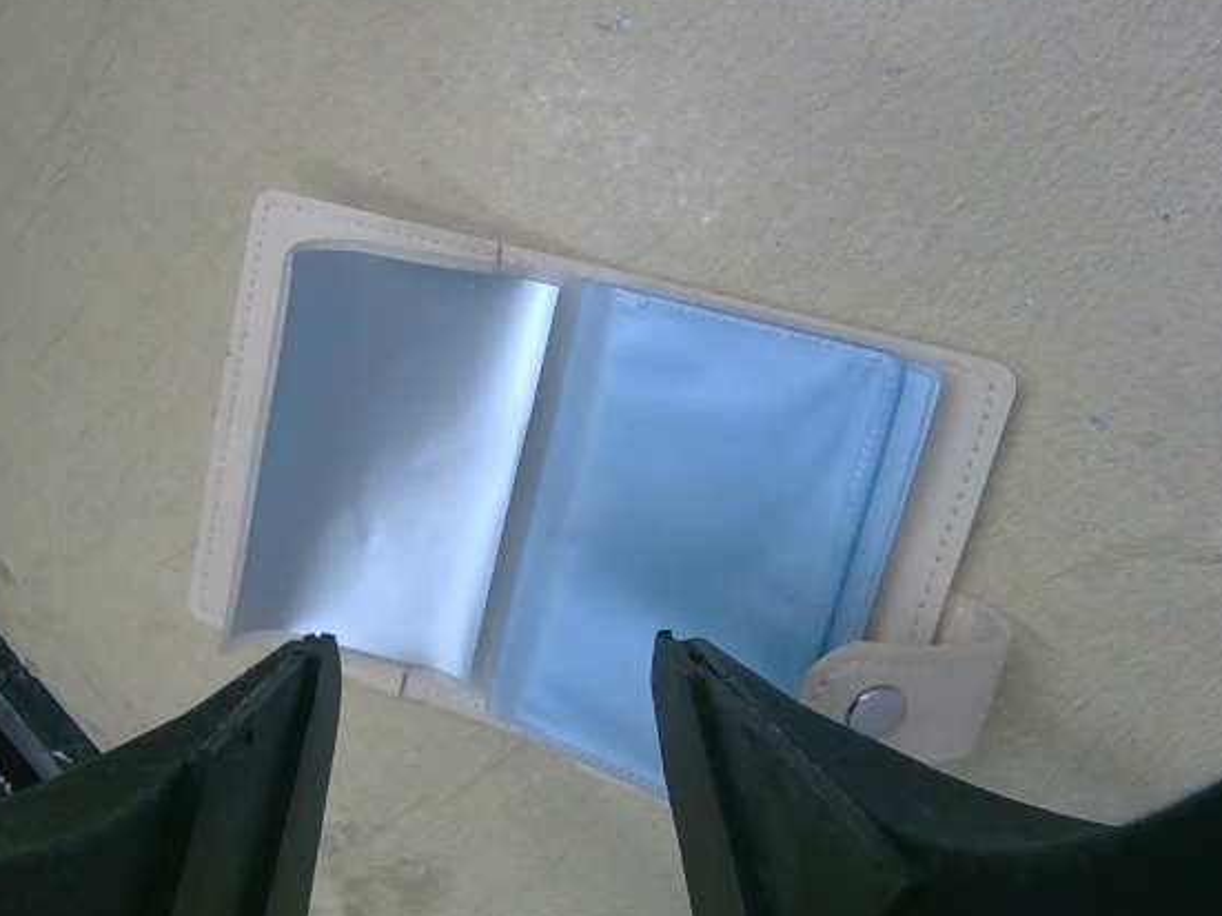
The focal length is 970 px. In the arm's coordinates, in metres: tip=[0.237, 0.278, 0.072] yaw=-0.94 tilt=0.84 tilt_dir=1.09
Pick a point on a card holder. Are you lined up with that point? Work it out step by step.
Card holder: pixel (706, 497)
Spot straight below the gripper: (615, 552)
Error right in the image ≈ 0.019 m
Error up in the image ≈ 0.012 m
Image right, in the arm's axes = (cos(yaw), sin(yaw)) = (cos(-0.94), sin(-0.94)) = (0.590, -0.808)
Image up, in the arm's axes = (-sin(yaw), cos(yaw)) = (0.808, 0.590)
Move = error right × image right + error up × image up = 0.019 × (0.590, -0.808) + 0.012 × (0.808, 0.590) = (0.021, -0.008) m
Target = tip + move = (0.237, 0.278) + (0.021, -0.008) = (0.258, 0.270) m
Length of the move = √(0.021² + (-0.008)²) = 0.022 m
Lined up (within 0.02 m)? 0.022 ≥ 0.02, so no
